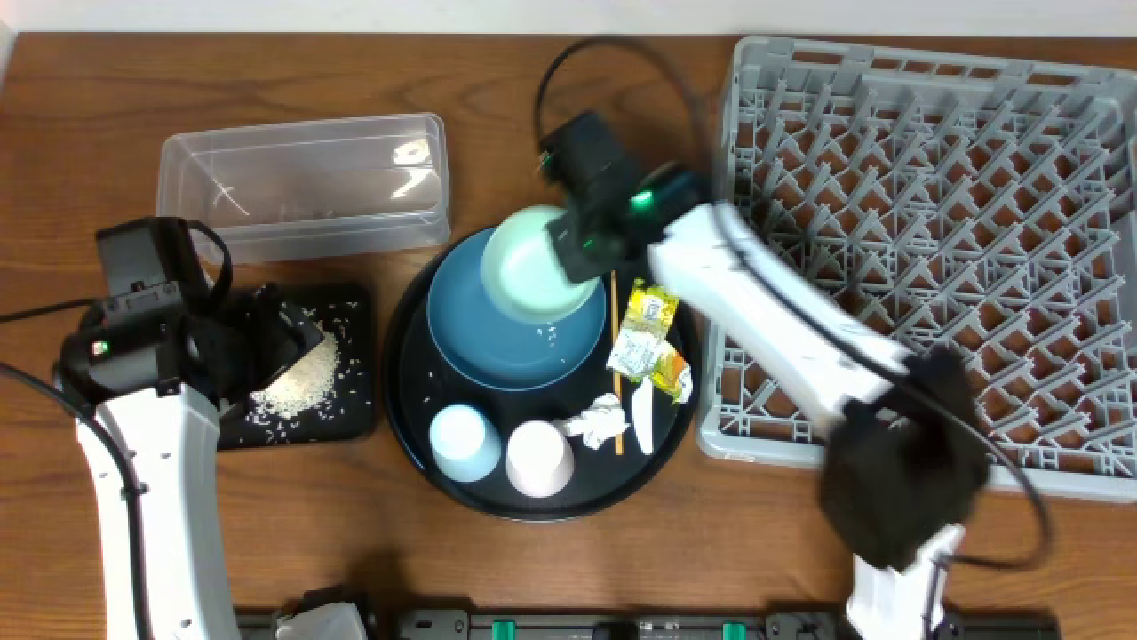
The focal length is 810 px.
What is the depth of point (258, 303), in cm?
65.8
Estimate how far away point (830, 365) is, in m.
0.482
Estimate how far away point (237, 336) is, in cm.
61.7
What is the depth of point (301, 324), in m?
0.680
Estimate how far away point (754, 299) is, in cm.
52.0
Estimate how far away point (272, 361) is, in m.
0.658
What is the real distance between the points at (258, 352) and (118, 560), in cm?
25.0
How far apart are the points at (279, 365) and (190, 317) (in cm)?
15.0
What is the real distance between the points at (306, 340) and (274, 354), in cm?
3.1
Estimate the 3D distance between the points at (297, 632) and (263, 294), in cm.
27.7
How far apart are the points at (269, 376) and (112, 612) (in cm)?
26.9
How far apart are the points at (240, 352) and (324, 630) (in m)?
0.227
